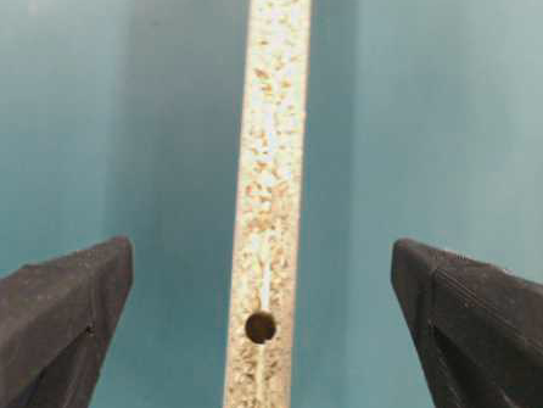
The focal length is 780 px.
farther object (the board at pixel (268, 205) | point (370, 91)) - point (370, 91)
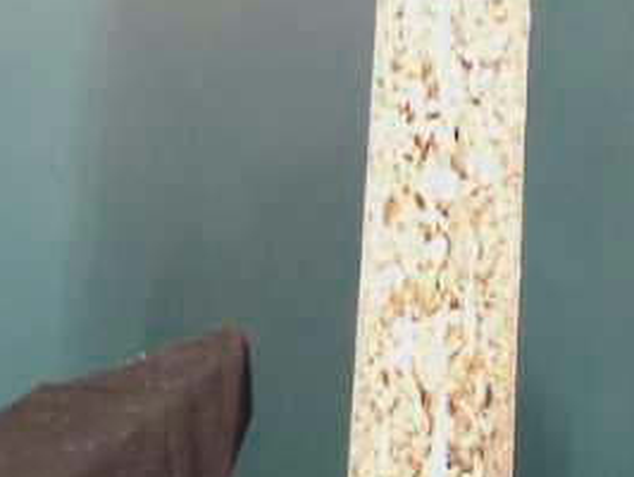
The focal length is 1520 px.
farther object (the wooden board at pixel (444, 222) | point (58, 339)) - point (58, 339)
